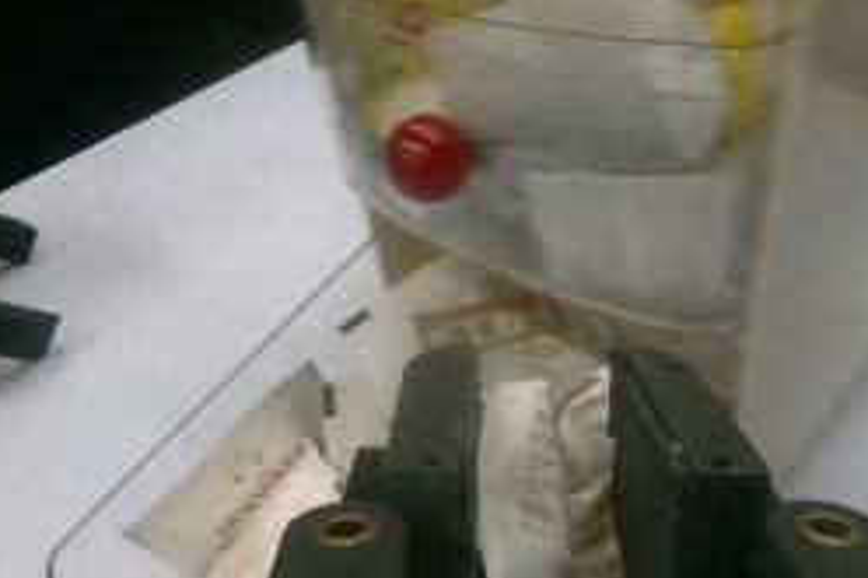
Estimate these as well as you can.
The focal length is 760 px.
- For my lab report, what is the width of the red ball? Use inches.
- around 0.6 inches
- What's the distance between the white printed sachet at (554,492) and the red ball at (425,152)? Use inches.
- around 3.1 inches
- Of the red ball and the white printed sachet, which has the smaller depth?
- the white printed sachet
